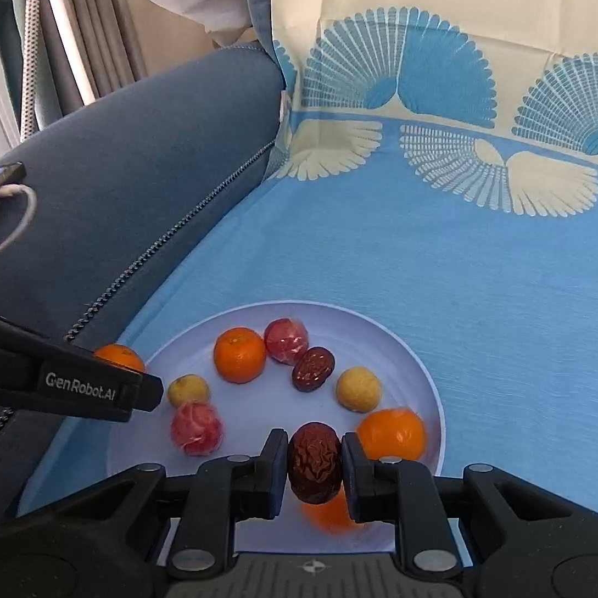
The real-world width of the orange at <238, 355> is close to 4 cm.
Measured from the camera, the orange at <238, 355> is 27 cm away.
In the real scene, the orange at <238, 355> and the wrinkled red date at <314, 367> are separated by 5 cm, point to point.
